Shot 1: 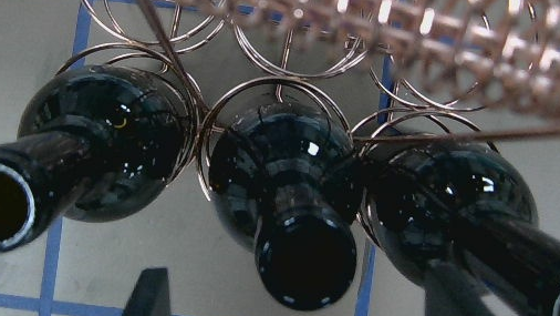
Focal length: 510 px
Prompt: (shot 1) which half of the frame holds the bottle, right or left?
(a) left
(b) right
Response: a

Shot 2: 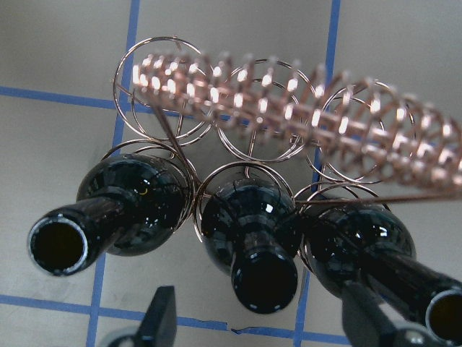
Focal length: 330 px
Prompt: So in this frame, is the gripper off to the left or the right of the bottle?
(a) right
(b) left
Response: a

